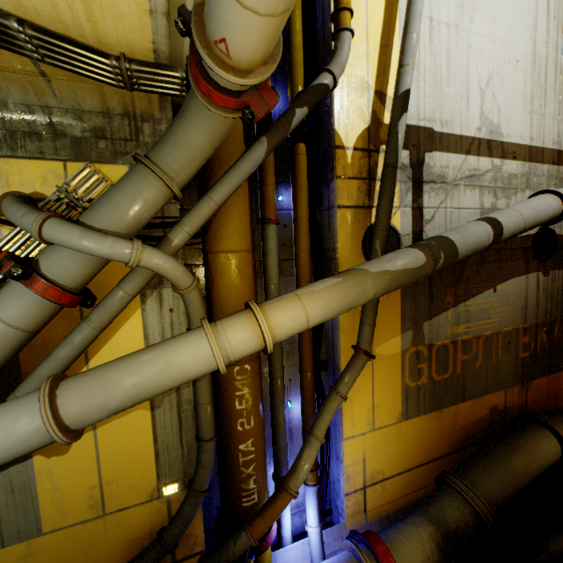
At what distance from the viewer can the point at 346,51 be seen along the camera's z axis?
13.2ft

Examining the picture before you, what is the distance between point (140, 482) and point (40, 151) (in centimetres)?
433

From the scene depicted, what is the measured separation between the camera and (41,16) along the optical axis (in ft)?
7.07

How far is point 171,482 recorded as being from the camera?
396 centimetres

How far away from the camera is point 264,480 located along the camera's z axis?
14.1 ft

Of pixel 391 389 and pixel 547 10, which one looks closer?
pixel 391 389

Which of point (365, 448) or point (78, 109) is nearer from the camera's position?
point (78, 109)

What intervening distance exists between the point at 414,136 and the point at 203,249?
13.9 feet

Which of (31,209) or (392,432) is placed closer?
(31,209)

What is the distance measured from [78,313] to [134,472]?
2.26 m

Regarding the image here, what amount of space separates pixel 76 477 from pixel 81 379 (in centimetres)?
202

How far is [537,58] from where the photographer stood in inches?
240

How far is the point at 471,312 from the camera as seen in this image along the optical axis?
19.4ft

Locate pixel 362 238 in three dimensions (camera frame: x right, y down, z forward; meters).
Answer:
(1.39, -0.73, 4.80)

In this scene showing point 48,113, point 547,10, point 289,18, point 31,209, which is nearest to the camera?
point 31,209

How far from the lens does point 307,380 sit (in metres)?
4.68

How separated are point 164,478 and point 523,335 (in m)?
7.91

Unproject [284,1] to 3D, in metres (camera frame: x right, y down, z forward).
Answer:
(0.02, -1.50, 1.51)

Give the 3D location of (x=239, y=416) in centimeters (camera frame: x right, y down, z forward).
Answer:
(-59, 191, 399)

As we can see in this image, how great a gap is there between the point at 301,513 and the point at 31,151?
6.97m

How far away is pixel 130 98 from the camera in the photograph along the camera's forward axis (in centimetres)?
323

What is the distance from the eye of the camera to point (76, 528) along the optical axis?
3.59m

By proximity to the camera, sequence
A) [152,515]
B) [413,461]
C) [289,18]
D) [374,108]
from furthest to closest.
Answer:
[413,461] → [374,108] → [289,18] → [152,515]
